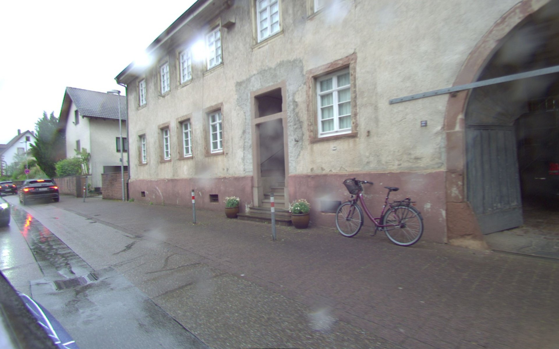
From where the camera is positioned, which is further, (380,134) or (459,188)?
(380,134)

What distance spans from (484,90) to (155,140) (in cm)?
1277

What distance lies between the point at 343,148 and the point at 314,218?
1745mm

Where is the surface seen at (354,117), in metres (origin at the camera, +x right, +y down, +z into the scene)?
(1.70, -1.17, 6.26)

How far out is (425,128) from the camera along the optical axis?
5204 millimetres

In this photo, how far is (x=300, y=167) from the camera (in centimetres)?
729

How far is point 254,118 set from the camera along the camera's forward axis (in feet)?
28.1

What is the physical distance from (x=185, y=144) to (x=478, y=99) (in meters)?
10.2

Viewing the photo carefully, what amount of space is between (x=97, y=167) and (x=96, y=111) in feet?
15.8

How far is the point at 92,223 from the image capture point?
9.57m

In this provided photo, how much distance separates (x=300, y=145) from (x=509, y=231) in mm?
4458

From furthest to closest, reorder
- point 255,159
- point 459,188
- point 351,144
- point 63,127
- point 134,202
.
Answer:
point 63,127 → point 134,202 → point 255,159 → point 351,144 → point 459,188

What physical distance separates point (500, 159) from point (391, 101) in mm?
2196

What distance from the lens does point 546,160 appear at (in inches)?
247

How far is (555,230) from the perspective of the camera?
17.7 feet

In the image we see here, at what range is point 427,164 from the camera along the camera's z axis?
5.17 metres

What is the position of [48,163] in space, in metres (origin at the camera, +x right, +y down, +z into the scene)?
(-22.95, -0.96, 29.45)

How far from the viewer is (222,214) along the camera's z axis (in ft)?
31.9

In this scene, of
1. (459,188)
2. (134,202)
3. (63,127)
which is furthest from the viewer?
(63,127)

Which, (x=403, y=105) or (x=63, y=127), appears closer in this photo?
(x=403, y=105)

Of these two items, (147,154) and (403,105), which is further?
(147,154)

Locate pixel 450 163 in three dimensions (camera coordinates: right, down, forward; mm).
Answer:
(2980, -175, 4931)

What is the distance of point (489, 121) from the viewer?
17.2 ft
